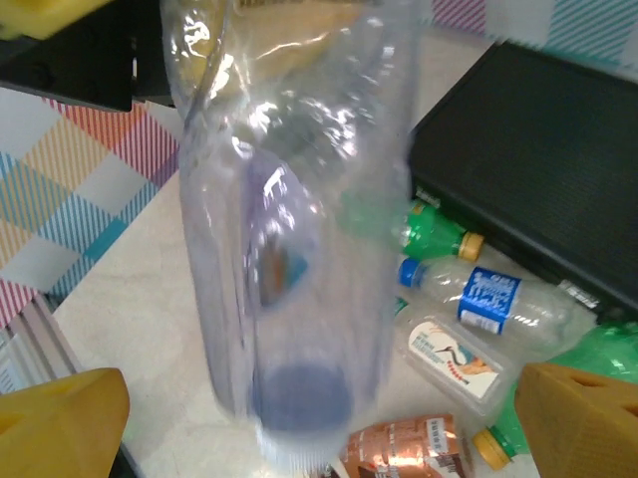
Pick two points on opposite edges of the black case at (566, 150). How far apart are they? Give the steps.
Physical span ≈ 20.7 cm
Endpoints: (508, 255), (609, 74)
Span in pixels = √((609 − 508)² + (255 − 74)²) = 207 px
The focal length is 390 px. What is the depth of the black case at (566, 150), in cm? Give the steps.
Depth = focal length × physical span ÷ span in pixels = 390 × 20.7 ÷ 207 = 39.0 cm
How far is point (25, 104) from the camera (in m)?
0.516
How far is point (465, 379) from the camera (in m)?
0.328
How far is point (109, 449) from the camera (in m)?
0.087
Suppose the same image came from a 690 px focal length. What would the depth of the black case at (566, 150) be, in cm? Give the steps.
Depth = focal length × physical span ÷ span in pixels = 690 × 20.7 ÷ 207 = 69.0 cm
